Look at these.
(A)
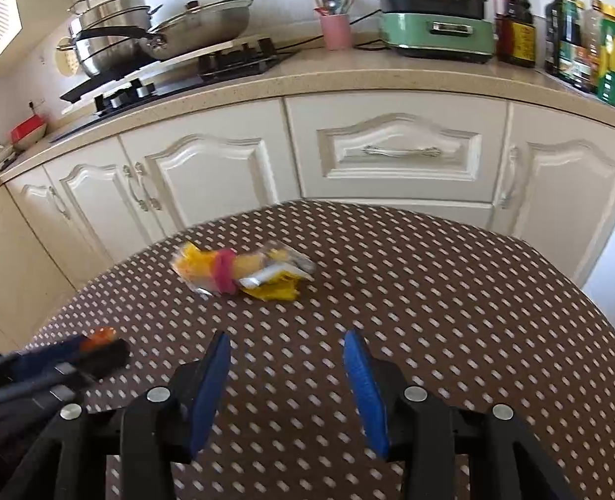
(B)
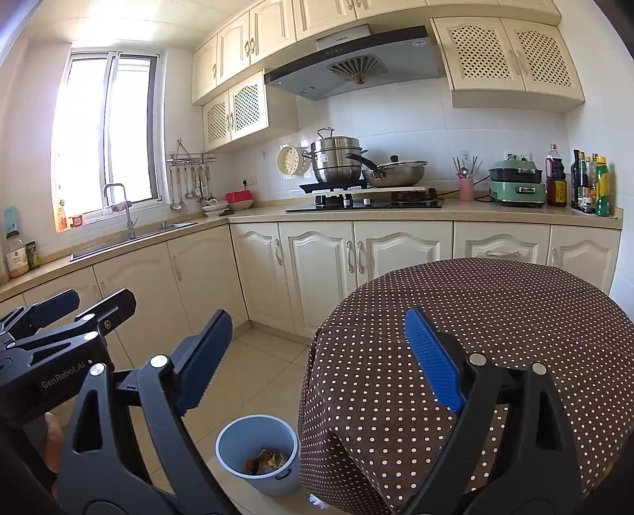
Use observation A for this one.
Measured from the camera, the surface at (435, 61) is 0.471 metres away.
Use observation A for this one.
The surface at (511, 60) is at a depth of 0.519 metres.
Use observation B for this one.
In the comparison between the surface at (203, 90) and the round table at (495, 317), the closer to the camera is the round table at (495, 317).
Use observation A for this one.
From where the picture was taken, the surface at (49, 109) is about 1.099 metres away.
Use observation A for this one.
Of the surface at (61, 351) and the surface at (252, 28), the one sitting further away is the surface at (252, 28).
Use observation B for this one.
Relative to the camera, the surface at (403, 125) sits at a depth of 1.266 metres.
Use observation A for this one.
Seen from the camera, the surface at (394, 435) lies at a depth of 0.061 metres.
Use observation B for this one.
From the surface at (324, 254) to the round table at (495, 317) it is 0.867 metres.
